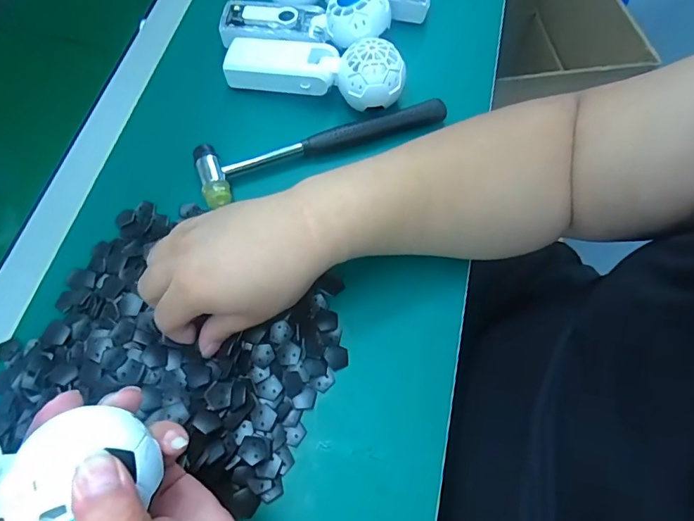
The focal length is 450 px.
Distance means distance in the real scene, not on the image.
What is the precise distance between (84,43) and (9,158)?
40.7 cm

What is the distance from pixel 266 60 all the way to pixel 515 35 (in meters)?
0.789

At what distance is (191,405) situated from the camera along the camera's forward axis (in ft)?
1.037

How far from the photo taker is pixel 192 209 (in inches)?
15.69

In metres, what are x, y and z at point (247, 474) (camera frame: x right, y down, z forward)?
(-0.069, 0.148, 0.310)

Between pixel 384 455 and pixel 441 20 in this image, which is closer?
pixel 384 455

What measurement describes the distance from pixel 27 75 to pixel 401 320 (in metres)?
1.144

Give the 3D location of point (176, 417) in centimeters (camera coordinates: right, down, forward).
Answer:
(-11.9, 10.9, 30.8)

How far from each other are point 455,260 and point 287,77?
0.754 ft

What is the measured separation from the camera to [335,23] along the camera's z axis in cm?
43.3

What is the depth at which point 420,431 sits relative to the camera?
13.27 inches

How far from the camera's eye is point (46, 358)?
1.087 ft

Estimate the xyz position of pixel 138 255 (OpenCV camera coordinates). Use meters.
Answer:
(-0.177, -0.004, 0.373)

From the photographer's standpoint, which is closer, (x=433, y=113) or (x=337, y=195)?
(x=337, y=195)

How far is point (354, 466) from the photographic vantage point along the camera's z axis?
323mm

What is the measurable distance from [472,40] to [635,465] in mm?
576

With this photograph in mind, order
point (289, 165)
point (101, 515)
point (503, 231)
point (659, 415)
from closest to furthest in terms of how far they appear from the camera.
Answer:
point (101, 515) → point (659, 415) → point (503, 231) → point (289, 165)

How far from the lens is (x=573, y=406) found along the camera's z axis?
289 mm

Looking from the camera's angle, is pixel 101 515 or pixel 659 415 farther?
pixel 659 415

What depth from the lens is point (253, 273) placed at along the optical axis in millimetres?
287

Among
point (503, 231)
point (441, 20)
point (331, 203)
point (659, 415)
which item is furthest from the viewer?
point (441, 20)

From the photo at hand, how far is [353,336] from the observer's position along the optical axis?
361 millimetres

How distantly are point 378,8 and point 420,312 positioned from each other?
284 millimetres
